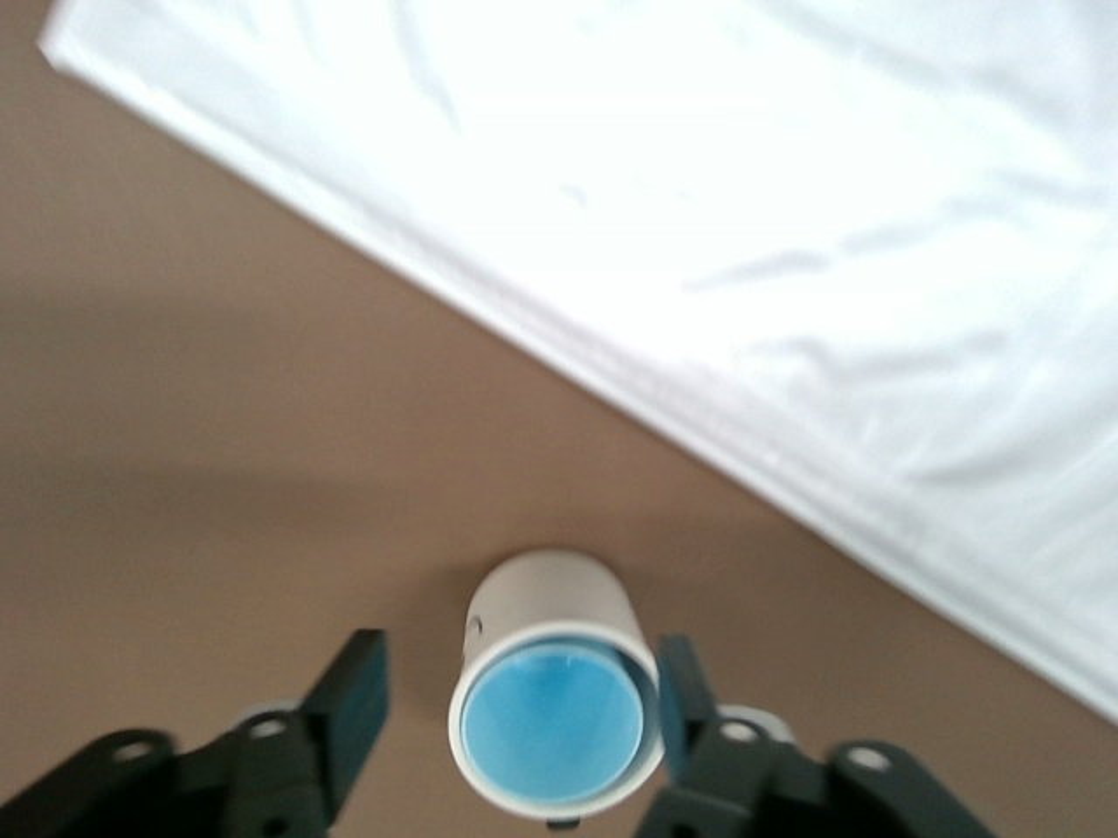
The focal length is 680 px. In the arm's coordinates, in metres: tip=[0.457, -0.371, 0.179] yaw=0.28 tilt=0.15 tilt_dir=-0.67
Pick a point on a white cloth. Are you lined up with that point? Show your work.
White cloth: pixel (809, 231)
Where the gripper would land: (511, 476)
Offset right in the image: about 0.146 m
Offset up in the image: about 0.116 m
Image right, in the arm's axes = (cos(yaw), sin(yaw)) = (cos(0.28), sin(0.28)) = (0.961, 0.276)
Image up, in the arm's axes = (-sin(yaw), cos(yaw)) = (-0.276, 0.961)
Move = offset right * image right + offset up * image up = 0.146 * (0.961, 0.276) + 0.116 * (-0.276, 0.961) = (0.108, 0.152) m
New position = tip + move = (0.457, -0.371) + (0.108, 0.152) = (0.565, -0.219) m
Length of the move = sqrt(0.108^2 + 0.152^2) = 0.186 m
Lined up (within 0.02 m)? 0.186 >= 0.02, so no
